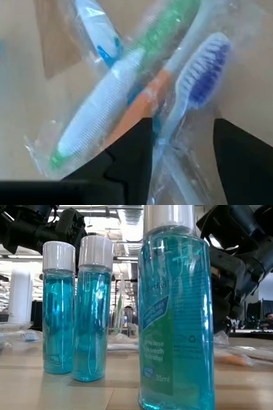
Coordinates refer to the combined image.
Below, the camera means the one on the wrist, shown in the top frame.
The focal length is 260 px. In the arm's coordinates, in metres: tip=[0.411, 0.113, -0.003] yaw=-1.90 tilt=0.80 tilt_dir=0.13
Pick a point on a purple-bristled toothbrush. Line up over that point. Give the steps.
Purple-bristled toothbrush: at (201, 78)
Spot straight below the gripper: (189, 131)
Error right in the picture ≈ 0.007 m
Error up in the picture ≈ 0.022 m
Picture right, in the arm's axes = (cos(yaw), sin(yaw)) = (cos(-1.90), sin(-1.90)) = (-0.323, -0.946)
Picture up, in the arm's axes = (-sin(yaw), cos(yaw)) = (0.946, -0.323)
Move = error right · picture right + error up · picture up = 0.007 · (-0.323, -0.946) + 0.022 · (0.946, -0.323) = (0.019, -0.014) m
Goal = tip + move = (0.411, 0.113) + (0.019, -0.014) = (0.430, 0.099) m
Distance to move = √(0.019² + (-0.014)²) = 0.024 m
Lined up before moving (within 0.02 m)? 0.024 ≥ 0.02, so no
